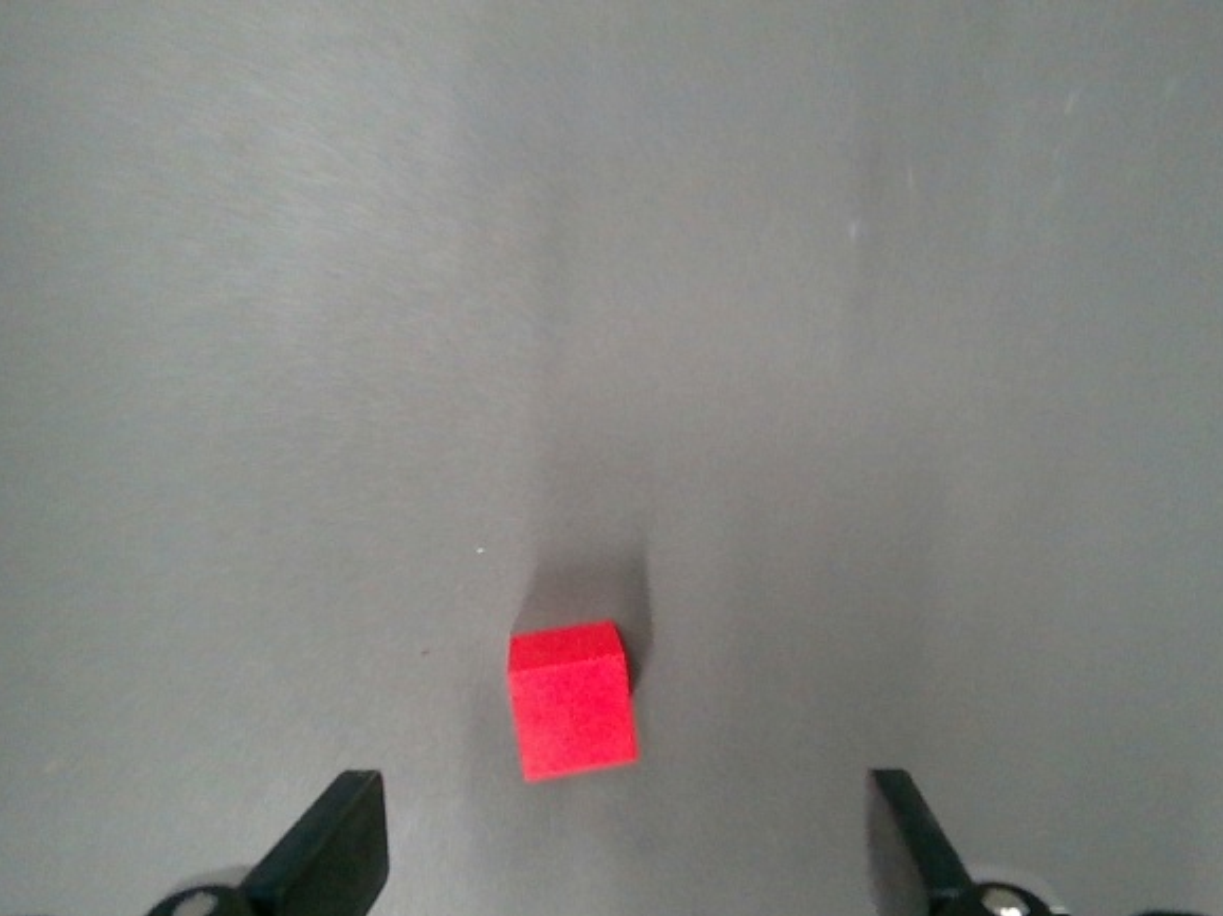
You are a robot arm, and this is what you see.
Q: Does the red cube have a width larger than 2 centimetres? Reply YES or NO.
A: YES
